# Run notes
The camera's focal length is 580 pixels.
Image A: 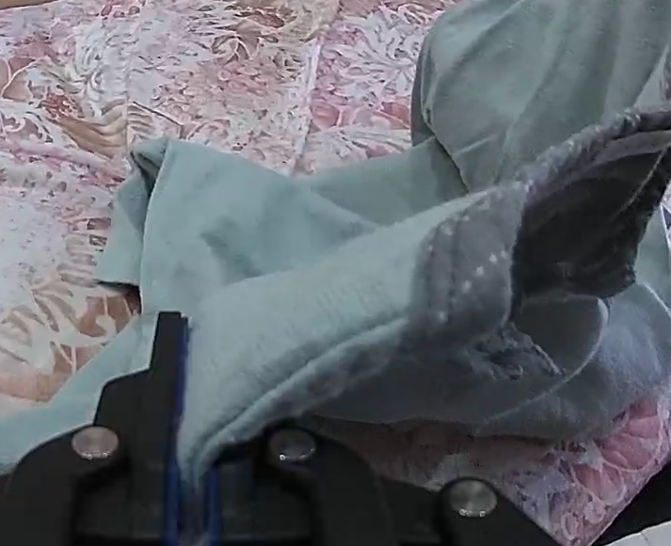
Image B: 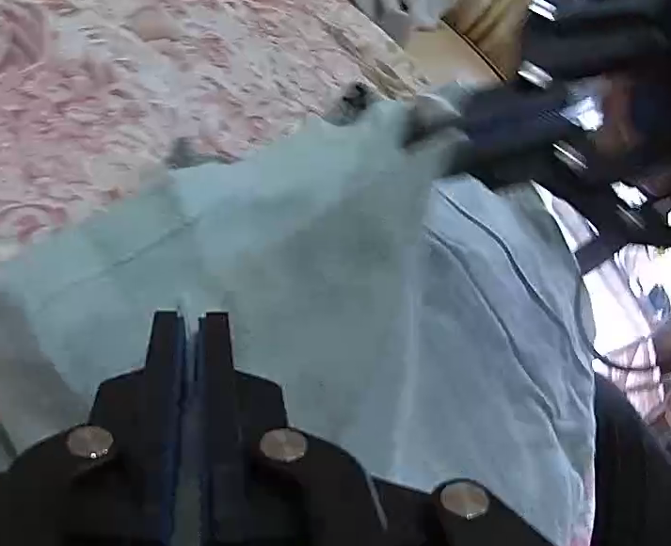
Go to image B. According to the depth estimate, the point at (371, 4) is 56.2cm from the camera.
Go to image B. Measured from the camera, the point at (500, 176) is 18.6cm away.
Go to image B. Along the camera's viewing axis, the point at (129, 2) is 25.8cm out.
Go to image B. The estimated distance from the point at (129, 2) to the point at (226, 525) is 26.8cm.
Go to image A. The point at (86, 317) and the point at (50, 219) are 7.0cm apart.
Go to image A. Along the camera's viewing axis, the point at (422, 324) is 9.2cm out.
